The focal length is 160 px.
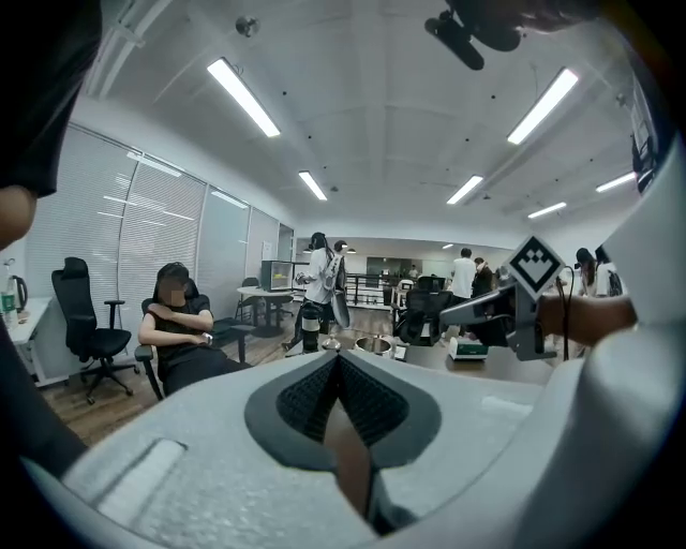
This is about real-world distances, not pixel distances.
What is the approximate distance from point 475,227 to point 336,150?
4424mm

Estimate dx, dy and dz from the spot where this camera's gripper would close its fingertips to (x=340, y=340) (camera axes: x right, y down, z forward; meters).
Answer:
(-0.010, 0.306, 0.715)

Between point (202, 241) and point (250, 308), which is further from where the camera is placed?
point (250, 308)

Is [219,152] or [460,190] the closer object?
[219,152]

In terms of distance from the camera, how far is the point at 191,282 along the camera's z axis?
99.4 centimetres

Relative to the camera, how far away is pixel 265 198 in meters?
3.449

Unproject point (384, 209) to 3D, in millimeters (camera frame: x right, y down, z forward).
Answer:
(1286, -1881, 4509)

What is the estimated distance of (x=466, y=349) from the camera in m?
0.565

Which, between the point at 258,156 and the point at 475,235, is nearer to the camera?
the point at 258,156

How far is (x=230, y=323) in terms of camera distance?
2.366m

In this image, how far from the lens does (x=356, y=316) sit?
13.192 feet

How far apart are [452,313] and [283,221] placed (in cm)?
477.8

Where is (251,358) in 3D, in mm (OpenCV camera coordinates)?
(-1118, 1074, 1738)

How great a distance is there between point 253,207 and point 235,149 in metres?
1.231

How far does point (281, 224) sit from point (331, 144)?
2.476 meters

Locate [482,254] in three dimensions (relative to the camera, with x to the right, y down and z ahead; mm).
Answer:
(4464, -581, 4106)

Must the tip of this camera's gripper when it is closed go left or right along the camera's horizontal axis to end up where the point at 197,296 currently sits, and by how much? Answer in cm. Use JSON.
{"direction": "left", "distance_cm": 112.6}

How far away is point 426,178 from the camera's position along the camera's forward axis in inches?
147.14

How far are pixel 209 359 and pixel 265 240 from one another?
11.165 ft

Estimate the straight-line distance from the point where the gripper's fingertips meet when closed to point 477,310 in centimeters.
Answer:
20.2

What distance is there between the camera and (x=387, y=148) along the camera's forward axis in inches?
116.10

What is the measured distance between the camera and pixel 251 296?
8.962ft

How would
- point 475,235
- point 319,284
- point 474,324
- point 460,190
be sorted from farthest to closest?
point 475,235, point 460,190, point 319,284, point 474,324

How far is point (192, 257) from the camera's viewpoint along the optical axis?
1.879 m

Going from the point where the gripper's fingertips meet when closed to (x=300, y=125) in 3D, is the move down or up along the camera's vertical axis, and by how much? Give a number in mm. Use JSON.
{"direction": "up", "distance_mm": 2870}

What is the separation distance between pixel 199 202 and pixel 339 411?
3.004 meters

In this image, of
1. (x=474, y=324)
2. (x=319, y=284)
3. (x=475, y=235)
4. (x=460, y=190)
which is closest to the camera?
(x=474, y=324)
